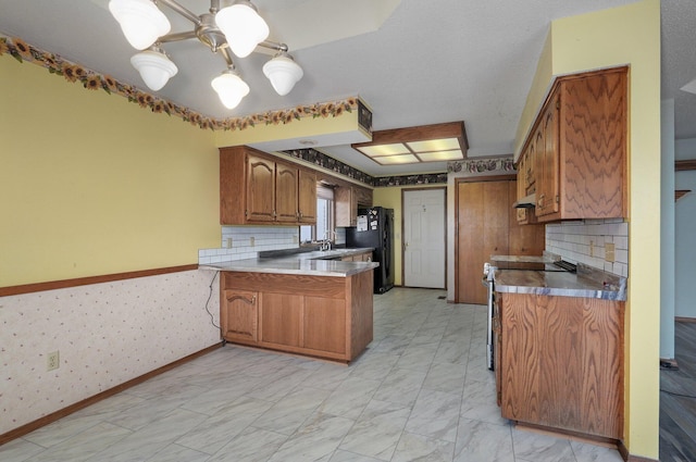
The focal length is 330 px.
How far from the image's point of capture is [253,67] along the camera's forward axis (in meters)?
2.33

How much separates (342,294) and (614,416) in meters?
1.97

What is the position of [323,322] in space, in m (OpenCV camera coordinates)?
(-0.23, 0.85, 3.06)

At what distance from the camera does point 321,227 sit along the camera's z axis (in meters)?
5.75

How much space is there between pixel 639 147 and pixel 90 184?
11.2 ft

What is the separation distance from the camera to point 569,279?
223cm

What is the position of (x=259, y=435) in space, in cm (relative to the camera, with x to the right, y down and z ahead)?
(-53, 123, 199)

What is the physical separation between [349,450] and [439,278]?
5.06m

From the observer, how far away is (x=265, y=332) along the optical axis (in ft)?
10.9

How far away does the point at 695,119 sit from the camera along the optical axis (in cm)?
332

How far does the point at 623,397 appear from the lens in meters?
1.77

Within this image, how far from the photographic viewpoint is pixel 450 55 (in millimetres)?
2139

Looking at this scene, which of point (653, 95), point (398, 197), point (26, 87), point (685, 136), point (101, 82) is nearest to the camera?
point (653, 95)

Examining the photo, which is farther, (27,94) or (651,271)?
(27,94)

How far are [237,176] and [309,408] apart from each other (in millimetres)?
2325

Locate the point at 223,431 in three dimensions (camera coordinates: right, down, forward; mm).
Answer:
(-765, 1229, 2027)

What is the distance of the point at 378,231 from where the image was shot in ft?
20.2

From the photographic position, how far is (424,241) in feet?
21.9

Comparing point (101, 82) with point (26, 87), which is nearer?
point (26, 87)

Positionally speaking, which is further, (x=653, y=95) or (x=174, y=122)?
(x=174, y=122)

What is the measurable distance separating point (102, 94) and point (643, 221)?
3566 mm

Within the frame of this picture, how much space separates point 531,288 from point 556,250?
224cm

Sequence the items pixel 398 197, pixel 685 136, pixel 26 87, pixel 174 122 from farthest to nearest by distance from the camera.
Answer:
1. pixel 398 197
2. pixel 685 136
3. pixel 174 122
4. pixel 26 87
